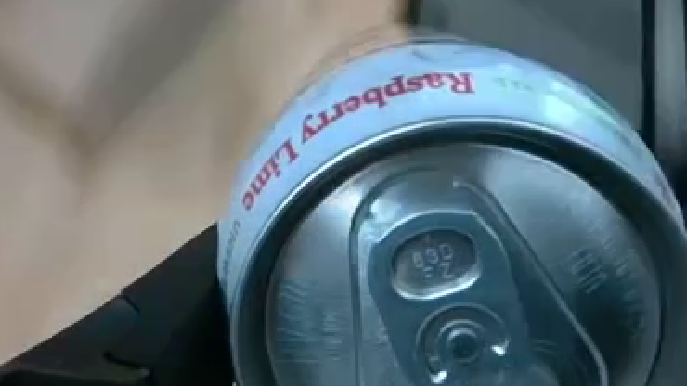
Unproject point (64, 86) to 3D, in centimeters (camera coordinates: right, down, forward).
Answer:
(-18.6, -7.1, 38.8)

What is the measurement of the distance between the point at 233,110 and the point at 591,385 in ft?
1.314

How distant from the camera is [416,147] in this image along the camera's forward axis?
77mm

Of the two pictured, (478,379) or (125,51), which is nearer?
(478,379)

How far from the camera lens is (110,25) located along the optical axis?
0.396 meters

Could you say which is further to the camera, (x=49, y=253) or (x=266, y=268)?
(x=49, y=253)

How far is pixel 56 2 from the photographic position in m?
0.369

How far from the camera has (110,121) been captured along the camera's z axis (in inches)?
16.13

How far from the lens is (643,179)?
0.077m

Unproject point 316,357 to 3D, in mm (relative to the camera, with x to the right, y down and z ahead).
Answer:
(-4, 23, 86)

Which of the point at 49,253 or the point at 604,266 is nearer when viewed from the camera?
the point at 604,266

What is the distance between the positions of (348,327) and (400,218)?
1.7 centimetres

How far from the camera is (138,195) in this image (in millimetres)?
415

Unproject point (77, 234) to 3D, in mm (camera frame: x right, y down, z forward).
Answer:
(-176, 27, 393)

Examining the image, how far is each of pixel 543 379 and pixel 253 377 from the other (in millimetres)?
40

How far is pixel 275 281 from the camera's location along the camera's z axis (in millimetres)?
83

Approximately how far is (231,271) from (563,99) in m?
0.050

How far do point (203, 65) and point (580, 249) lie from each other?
40.5cm

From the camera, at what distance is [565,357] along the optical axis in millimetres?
84

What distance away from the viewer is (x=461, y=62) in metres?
0.082

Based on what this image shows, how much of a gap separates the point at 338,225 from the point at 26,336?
36.3 cm
